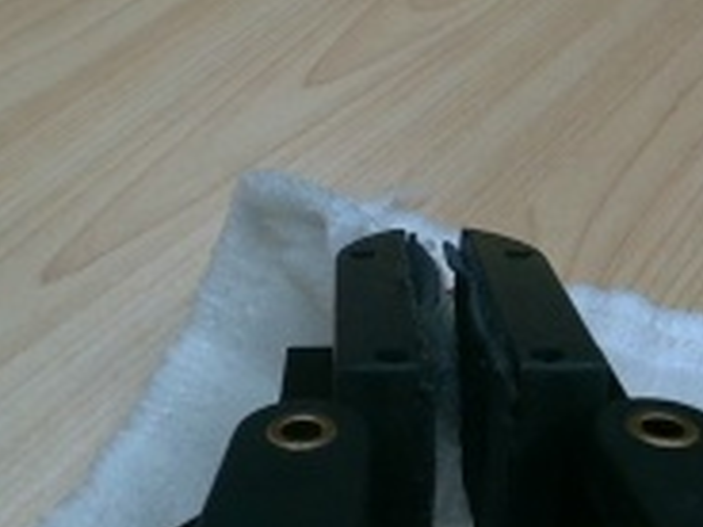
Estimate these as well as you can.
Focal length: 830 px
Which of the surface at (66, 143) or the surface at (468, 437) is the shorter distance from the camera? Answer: the surface at (468, 437)
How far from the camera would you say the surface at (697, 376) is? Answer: 162 millimeters
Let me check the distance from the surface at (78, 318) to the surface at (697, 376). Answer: 123 millimeters
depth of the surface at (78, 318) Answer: 163 millimeters
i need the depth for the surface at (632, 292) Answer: 173 millimeters
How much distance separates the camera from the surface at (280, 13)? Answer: 215 millimeters
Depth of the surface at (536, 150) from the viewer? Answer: 194 millimeters
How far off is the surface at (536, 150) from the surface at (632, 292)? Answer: 42 millimeters
